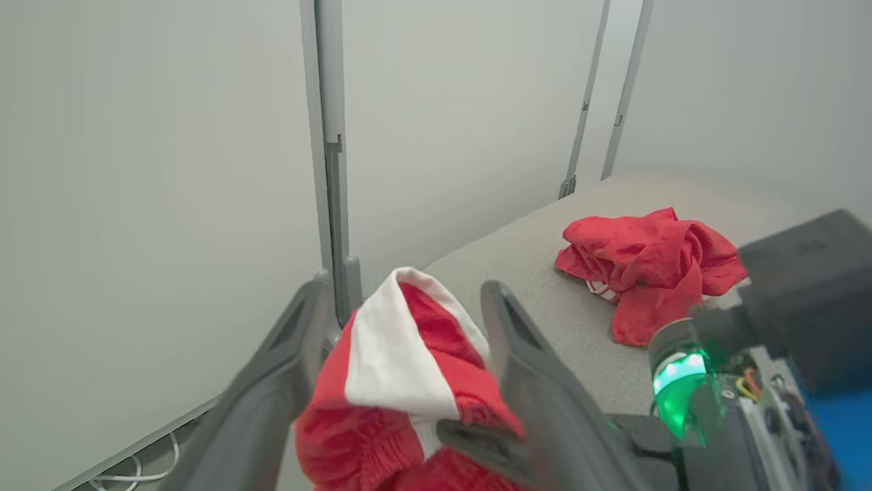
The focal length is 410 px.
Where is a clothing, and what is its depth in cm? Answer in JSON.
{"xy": [652, 261], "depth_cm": 42.7}
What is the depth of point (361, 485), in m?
0.162
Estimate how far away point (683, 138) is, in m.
1.272
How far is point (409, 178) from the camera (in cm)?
94.2
